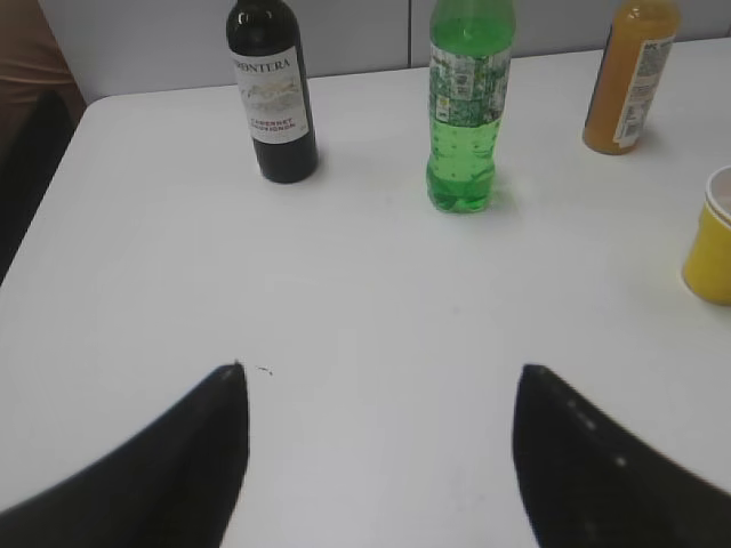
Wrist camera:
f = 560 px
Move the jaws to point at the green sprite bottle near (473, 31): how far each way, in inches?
Right by 2.5 in, up by 3.2 in
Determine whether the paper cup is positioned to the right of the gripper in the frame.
Yes
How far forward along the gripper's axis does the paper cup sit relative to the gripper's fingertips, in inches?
10.7 in
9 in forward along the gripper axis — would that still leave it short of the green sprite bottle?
Yes
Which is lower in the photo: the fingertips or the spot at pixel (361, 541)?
The spot at pixel (361, 541)
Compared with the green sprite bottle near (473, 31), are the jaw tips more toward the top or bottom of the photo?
Bottom
